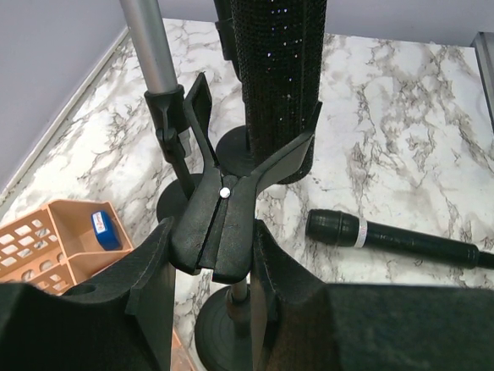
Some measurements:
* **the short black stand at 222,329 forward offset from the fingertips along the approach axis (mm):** 33
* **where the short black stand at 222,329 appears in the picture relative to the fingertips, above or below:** below
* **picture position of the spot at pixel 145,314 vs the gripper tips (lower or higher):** lower
